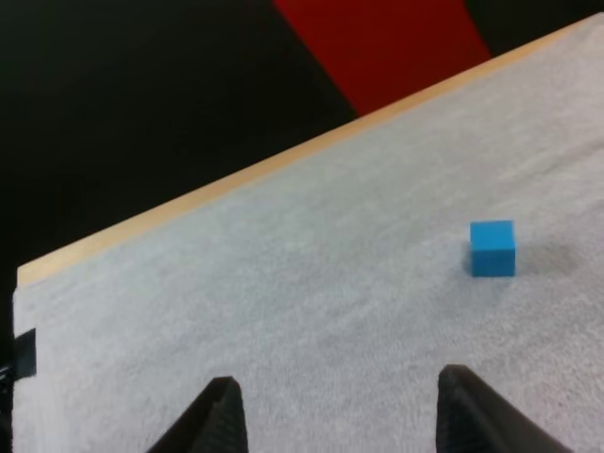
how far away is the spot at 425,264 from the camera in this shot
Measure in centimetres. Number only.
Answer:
59.7
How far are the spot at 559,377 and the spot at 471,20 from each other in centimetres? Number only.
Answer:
87.2
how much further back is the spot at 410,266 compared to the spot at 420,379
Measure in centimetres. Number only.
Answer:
9.7
